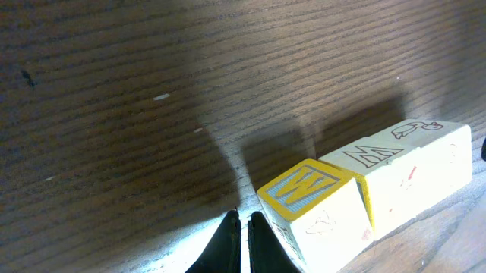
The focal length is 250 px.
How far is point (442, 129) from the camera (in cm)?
10.8
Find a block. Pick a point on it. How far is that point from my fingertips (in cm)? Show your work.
Where the fingertips would meet: pixel (242, 224), depth ≈ 9.5 cm
Block: pixel (311, 201), depth ≈ 8.6 cm
Forward = object depth − fingertip depth = 8.6 − 9.5 = -0.9 cm
Right of the fingertips ≈ 2.4 cm
Down from the fingertips ≈ -1.1 cm
Distance = √(forward² + right² + down²) = √((-0.9)² + 2.4² + (-1.1)²) = 2.8 cm
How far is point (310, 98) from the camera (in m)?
0.111
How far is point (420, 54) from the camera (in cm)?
13.2
